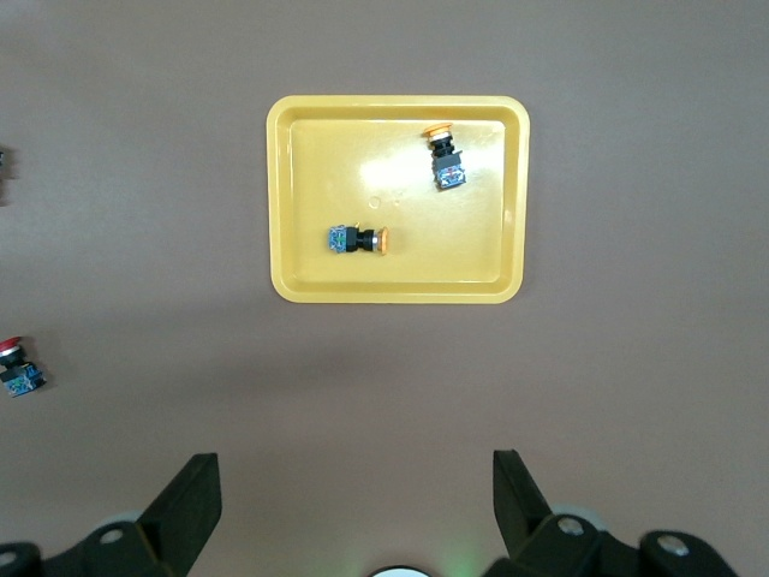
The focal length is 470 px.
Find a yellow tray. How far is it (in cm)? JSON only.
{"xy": [349, 156], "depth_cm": 61.5}
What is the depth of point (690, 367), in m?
0.65
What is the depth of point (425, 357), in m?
0.66
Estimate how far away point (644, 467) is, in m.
0.68
